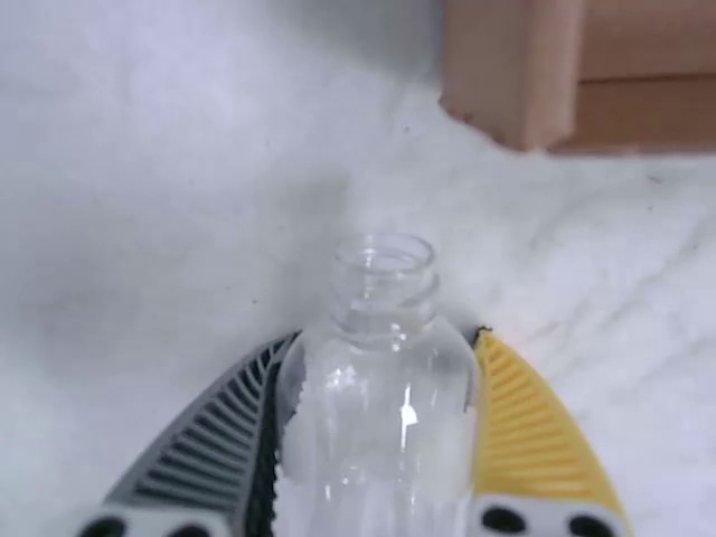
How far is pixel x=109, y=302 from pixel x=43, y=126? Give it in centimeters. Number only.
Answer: 4.0
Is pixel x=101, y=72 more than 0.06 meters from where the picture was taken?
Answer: Yes
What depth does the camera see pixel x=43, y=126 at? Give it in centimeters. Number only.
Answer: 10.4
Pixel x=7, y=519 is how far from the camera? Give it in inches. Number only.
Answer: 5.7
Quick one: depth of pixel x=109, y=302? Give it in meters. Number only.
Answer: 0.119
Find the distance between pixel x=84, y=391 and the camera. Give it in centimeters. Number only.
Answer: 12.8
